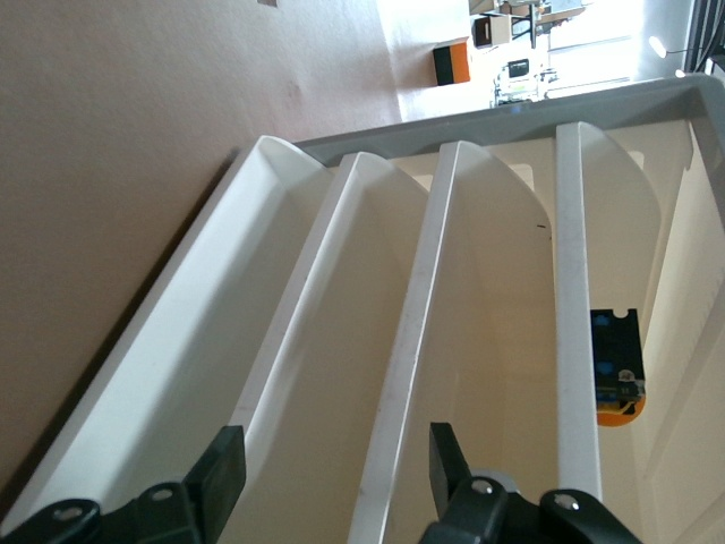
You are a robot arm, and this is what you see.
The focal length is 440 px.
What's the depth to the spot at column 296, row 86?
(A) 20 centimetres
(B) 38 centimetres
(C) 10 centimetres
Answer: (B)
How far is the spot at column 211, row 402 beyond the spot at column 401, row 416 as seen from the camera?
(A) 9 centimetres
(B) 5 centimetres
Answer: (A)
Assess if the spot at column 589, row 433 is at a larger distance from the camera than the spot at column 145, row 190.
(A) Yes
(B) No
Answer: (B)
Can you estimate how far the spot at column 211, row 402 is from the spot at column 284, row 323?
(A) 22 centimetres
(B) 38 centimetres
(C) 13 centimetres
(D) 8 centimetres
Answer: (D)
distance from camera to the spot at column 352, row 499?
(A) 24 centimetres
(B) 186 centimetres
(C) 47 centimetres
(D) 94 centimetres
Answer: (A)
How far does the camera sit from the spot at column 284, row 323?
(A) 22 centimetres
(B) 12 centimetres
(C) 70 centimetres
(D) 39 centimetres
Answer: (A)
